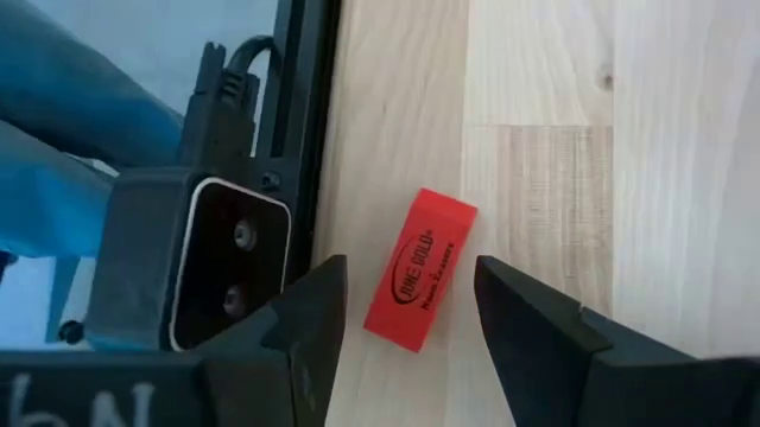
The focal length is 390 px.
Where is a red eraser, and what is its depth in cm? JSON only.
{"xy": [423, 272], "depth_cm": 12.6}
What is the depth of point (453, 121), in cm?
13.5
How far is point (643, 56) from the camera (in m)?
0.123
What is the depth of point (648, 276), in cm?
11.3
